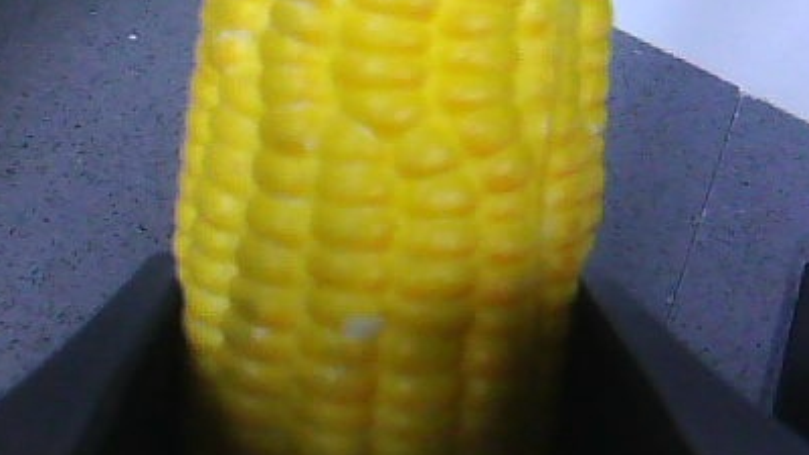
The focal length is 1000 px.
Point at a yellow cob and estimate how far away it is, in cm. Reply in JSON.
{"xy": [389, 211], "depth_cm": 9.5}
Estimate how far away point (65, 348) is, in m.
0.092
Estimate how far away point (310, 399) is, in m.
0.097
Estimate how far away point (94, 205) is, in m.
0.483
